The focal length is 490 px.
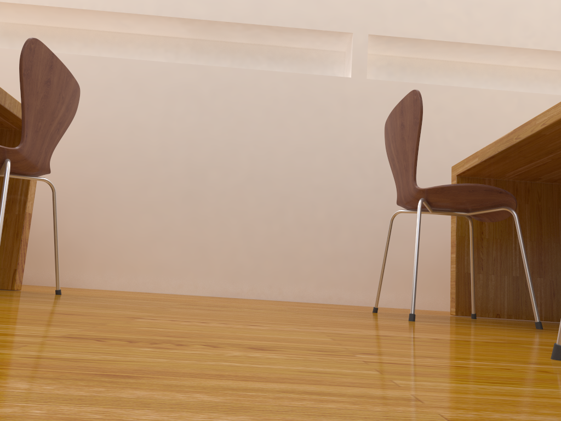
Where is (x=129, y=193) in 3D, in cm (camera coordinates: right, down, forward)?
(-77, -9, 247)

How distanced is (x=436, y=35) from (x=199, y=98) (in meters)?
1.35

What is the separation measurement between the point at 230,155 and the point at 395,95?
37.3 inches

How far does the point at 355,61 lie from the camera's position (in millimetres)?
2641

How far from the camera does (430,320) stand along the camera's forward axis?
144 centimetres

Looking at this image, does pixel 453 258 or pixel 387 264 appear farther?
pixel 387 264

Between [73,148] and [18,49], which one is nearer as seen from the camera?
[73,148]

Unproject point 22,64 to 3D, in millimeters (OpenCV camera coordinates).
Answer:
(-669, -377, 1261)

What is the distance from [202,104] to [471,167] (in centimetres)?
140

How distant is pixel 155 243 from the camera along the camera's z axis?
243 centimetres

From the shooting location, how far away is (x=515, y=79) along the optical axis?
9.56 ft

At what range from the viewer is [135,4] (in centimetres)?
262

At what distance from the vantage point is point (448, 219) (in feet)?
8.32

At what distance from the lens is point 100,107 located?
252 centimetres

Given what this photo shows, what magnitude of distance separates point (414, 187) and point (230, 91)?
139cm

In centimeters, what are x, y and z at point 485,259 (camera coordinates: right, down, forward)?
(81, 19, 192)

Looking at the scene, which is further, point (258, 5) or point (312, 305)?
point (258, 5)

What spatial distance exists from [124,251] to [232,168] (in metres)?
0.69

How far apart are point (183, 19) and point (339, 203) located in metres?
1.31

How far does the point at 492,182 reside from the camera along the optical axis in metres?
1.97

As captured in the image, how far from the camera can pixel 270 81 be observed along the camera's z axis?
8.52ft

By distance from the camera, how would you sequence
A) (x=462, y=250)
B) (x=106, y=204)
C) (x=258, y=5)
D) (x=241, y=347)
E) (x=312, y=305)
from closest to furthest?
1. (x=241, y=347)
2. (x=462, y=250)
3. (x=312, y=305)
4. (x=106, y=204)
5. (x=258, y=5)

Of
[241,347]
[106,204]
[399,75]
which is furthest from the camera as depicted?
[399,75]
